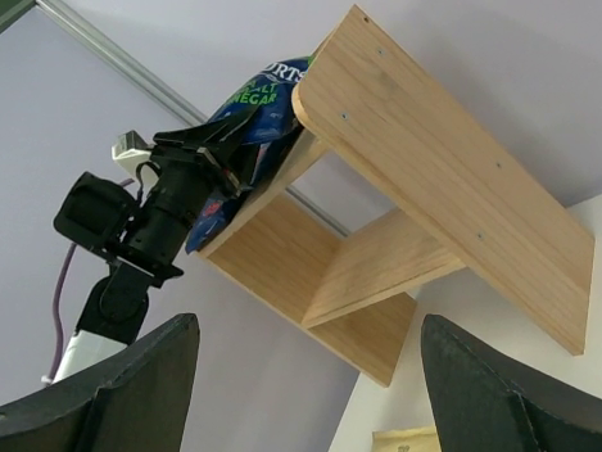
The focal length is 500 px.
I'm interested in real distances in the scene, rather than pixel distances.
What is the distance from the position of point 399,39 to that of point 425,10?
0.057 m

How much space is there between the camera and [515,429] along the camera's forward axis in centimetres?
7.9

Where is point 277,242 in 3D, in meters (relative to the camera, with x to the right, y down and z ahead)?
(-0.041, 0.030, 0.900)

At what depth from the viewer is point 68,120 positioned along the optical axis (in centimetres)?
95.7

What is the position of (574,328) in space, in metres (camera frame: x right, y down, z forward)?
(0.350, 0.130, 0.623)

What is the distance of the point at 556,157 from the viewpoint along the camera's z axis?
77.9 centimetres

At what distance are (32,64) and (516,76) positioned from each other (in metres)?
0.838

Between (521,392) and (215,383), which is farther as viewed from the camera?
(215,383)

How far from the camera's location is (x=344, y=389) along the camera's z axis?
104.8cm

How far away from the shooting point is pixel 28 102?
36.73 inches

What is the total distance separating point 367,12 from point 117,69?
1.768 ft

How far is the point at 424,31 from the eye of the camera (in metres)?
0.723

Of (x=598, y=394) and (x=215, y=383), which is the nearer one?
(x=598, y=394)

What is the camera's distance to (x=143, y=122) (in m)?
1.020

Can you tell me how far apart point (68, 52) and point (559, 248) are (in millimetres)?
928

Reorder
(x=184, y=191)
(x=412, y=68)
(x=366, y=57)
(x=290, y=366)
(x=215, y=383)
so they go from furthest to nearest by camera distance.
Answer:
(x=290, y=366)
(x=215, y=383)
(x=412, y=68)
(x=366, y=57)
(x=184, y=191)

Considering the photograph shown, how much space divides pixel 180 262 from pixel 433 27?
0.595m

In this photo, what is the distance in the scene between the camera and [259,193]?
64.8 centimetres

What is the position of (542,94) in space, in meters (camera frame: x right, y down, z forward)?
(0.342, -0.186, 0.715)

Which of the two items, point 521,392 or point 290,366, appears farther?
point 290,366

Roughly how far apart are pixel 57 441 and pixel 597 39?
2.433 ft

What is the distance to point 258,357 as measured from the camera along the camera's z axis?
97.6 cm

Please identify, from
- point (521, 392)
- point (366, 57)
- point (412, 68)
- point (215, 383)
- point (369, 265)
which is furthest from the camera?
point (215, 383)
